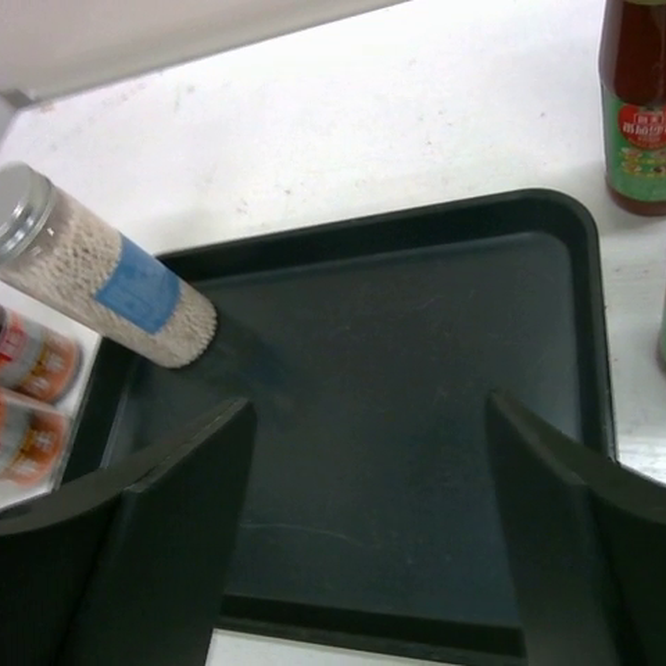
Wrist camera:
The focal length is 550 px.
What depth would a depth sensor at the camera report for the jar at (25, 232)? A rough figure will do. Relative to the camera, the jar at (25, 232) sits at a depth of 11 inches.
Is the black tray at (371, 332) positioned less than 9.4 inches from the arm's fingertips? Yep
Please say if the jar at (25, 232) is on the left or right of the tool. Relative to the gripper, the jar at (25, 232) is on the left.
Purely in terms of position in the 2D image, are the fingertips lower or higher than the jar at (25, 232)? In the 2D image, the fingertips appear lower than the jar at (25, 232).
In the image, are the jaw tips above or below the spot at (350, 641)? In the image, the jaw tips are above the spot at (350, 641).
